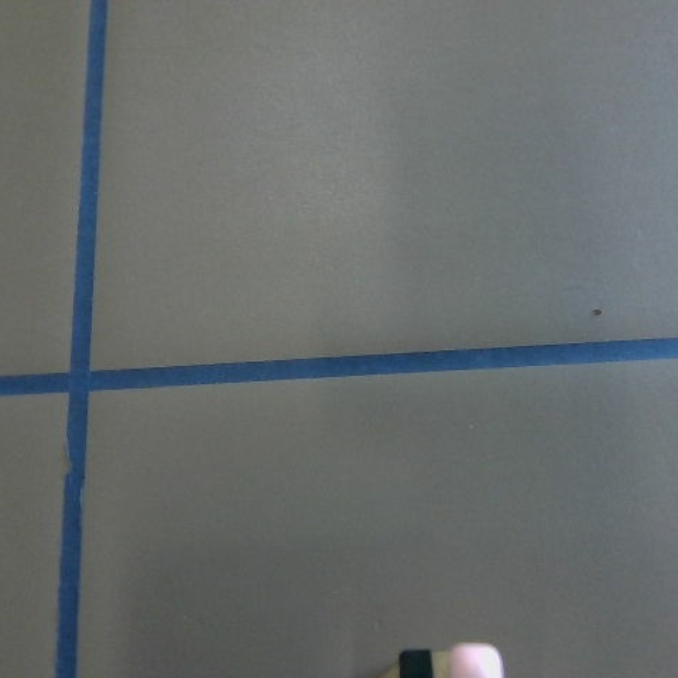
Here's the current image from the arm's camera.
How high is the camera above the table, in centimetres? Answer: 31.9 cm.
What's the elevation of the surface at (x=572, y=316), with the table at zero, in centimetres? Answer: 0.0 cm.
